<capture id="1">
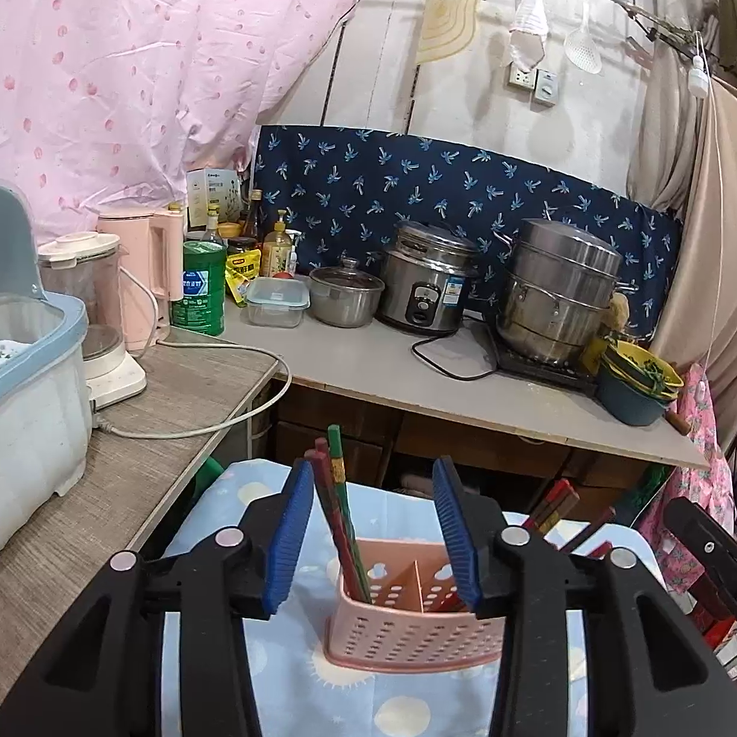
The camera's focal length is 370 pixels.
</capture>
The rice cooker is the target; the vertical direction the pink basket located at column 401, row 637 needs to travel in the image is up.
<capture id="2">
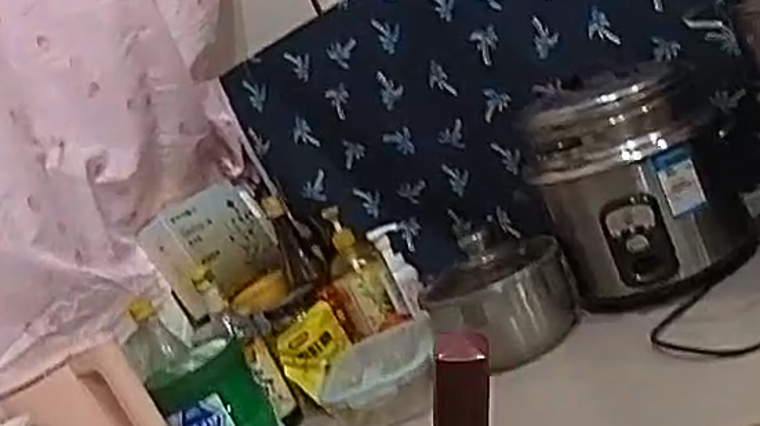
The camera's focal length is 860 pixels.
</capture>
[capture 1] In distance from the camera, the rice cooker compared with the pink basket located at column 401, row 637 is farther.
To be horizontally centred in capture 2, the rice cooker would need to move left.
